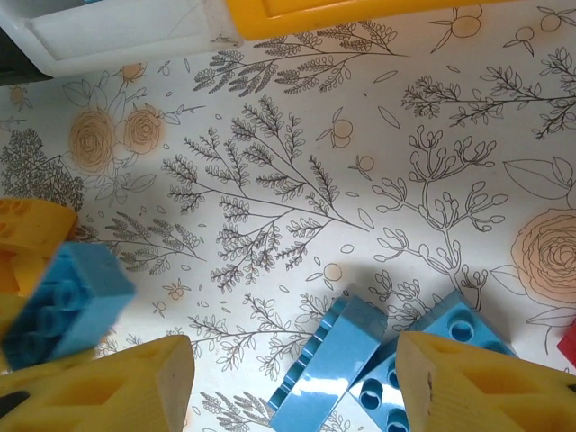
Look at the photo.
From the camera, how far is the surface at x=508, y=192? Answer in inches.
5.7in
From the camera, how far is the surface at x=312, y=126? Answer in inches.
6.8in
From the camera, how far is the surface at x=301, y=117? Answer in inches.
6.9in
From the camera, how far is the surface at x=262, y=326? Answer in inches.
7.4in
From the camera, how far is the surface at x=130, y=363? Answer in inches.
2.9in
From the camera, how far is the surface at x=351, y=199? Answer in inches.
6.6in
